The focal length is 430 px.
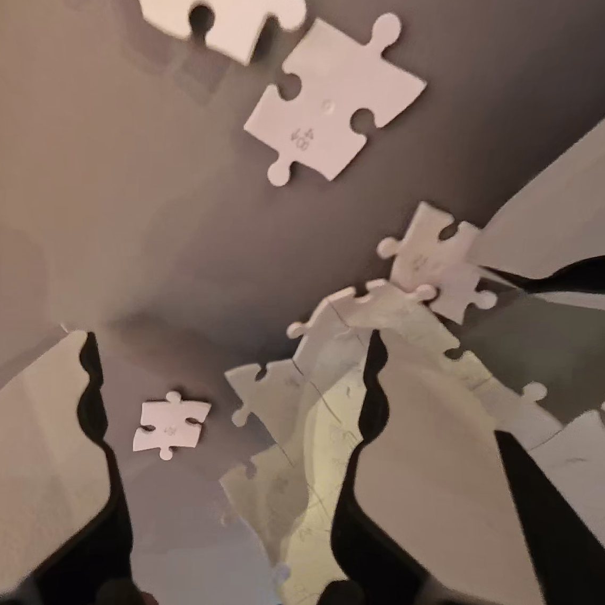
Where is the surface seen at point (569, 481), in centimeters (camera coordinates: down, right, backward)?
(5.4, 7.5, -13.1)

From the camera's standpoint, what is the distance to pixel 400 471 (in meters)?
0.077

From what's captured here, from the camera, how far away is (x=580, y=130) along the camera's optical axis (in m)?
0.122

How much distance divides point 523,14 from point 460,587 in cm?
11.3

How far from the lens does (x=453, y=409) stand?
0.315 ft

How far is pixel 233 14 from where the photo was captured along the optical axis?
0.310 ft

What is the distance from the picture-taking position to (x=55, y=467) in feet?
0.221

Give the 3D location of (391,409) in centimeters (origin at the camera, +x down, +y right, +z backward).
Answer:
(2.4, 1.8, -9.3)

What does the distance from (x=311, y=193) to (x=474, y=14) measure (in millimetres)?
48

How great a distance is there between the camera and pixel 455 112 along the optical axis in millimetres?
117

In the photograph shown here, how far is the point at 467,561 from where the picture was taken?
6.3 cm

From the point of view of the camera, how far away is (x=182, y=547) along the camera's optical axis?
218mm

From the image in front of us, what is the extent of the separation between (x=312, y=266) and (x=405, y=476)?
0.239ft

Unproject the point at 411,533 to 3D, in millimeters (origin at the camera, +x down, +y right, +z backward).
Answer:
(37, 16, -66)

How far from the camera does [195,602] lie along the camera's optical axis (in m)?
0.275
